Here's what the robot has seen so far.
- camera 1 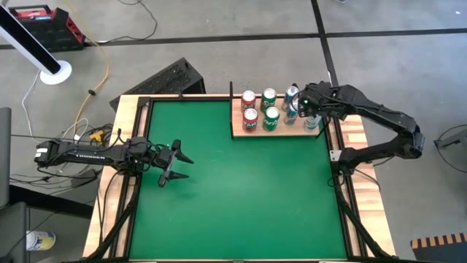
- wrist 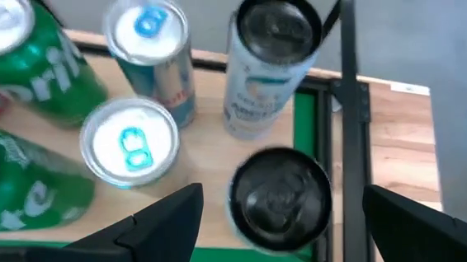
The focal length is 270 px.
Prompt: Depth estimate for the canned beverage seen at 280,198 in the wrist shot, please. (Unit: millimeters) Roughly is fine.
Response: about 134 millimeters

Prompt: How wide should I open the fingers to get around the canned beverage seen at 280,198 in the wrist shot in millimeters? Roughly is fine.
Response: about 51 millimeters

